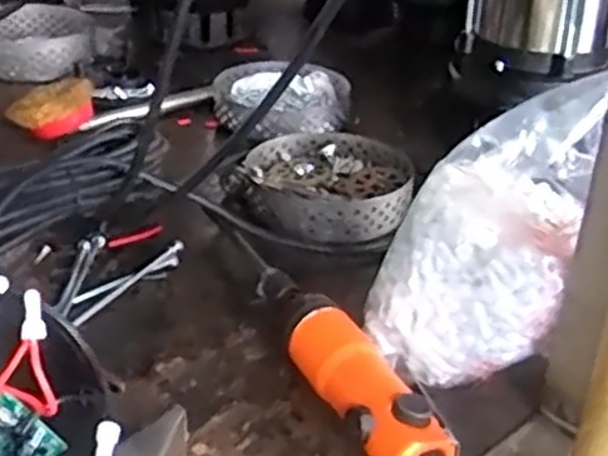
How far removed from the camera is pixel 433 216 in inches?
18.93

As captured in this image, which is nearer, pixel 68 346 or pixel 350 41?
pixel 68 346

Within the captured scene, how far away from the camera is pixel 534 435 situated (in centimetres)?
46.4

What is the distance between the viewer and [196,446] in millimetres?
452

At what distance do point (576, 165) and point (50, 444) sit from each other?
0.33 meters

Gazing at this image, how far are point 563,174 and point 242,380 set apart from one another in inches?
8.96

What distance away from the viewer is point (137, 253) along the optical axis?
25.18 inches

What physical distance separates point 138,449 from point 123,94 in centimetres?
51.9

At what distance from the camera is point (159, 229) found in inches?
25.57

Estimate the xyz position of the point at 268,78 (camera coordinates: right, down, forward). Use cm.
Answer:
(-3.6, -15.5, 88.8)

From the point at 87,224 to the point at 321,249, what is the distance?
0.17m

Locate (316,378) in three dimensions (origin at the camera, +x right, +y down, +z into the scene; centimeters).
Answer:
(0.7, 8.2, 46.9)

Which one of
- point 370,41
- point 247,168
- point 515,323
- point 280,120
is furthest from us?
point 370,41

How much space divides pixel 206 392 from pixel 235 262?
5.95 inches

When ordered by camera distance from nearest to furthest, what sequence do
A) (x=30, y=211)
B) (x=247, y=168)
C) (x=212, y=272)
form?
(x=30, y=211), (x=212, y=272), (x=247, y=168)

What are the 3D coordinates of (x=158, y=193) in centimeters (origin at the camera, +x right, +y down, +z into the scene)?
(-10.4, -2.5, 61.7)

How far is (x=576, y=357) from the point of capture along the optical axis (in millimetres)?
449

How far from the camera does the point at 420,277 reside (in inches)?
18.91

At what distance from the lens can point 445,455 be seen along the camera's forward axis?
411 millimetres

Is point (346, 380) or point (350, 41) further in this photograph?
point (350, 41)

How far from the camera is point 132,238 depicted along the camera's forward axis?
64.3cm

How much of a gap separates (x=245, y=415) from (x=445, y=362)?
11.6 centimetres

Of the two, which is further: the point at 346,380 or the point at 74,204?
the point at 74,204
